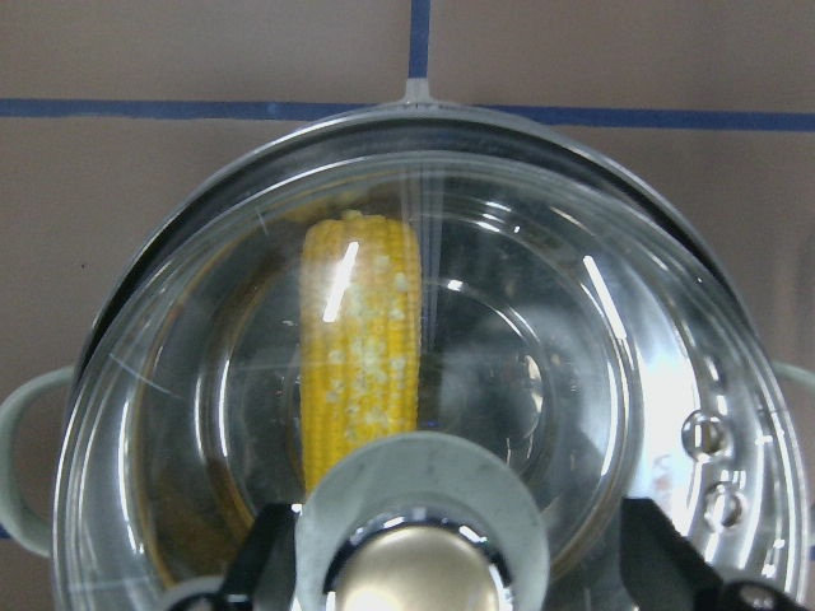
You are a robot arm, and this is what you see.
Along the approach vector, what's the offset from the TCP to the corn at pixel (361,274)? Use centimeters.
8 cm
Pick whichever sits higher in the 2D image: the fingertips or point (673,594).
the fingertips
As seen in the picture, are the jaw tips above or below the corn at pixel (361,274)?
below
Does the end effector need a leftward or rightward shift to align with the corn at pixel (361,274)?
left
